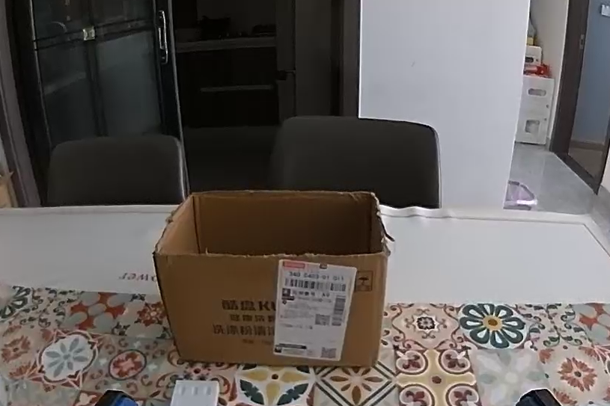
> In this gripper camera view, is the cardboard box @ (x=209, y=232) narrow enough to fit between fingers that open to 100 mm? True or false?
false
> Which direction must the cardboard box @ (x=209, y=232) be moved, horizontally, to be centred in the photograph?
right
